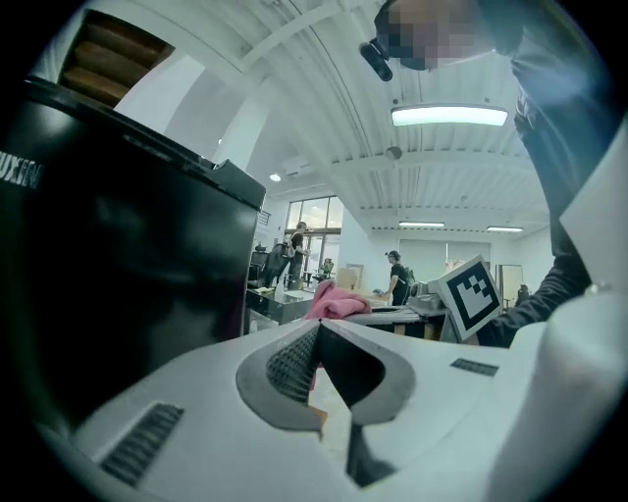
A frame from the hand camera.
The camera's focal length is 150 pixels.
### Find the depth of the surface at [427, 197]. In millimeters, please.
The depth is 2710 mm.

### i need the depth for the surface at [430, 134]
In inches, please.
52.4 in.

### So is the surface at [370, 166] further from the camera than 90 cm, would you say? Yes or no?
Yes.

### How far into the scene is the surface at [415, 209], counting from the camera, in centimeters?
The camera is 326.7 cm from the surface at [415, 209].

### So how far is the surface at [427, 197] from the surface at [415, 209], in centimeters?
roughly 57.8 cm

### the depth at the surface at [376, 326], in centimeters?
It's about 14.3 cm away.

